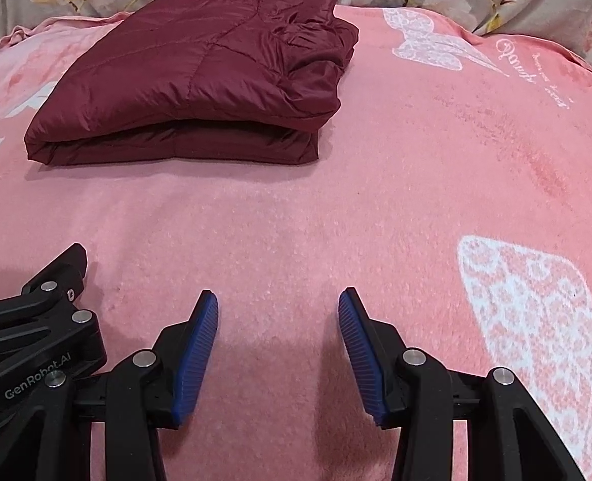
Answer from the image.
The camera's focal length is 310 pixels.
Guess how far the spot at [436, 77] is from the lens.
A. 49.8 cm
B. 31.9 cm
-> B
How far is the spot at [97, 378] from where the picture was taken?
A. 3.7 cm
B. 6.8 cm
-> B
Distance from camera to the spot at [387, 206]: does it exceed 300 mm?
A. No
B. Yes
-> A
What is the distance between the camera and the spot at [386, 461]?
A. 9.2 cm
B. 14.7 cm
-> A
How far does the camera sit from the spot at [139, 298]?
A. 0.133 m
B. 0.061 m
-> A
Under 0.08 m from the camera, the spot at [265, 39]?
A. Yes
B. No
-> B
